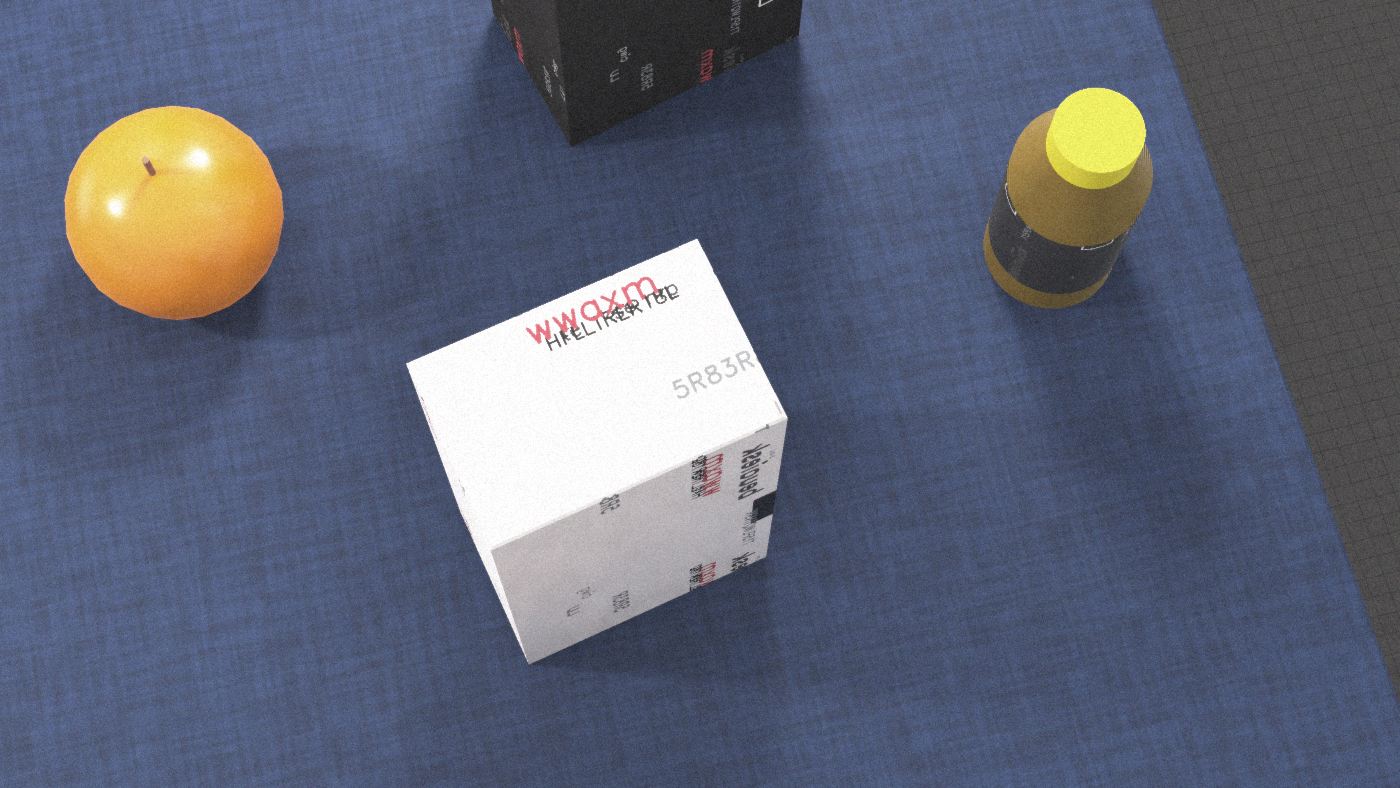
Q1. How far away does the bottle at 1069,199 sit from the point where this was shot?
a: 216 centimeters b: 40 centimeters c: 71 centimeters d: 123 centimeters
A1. c

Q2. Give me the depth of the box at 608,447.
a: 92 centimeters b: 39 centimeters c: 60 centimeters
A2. c

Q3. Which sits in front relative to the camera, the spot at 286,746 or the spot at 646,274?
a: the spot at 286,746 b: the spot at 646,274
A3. b

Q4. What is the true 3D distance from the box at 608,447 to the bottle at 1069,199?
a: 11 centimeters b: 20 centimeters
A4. b

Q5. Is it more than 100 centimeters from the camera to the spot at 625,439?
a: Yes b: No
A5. b

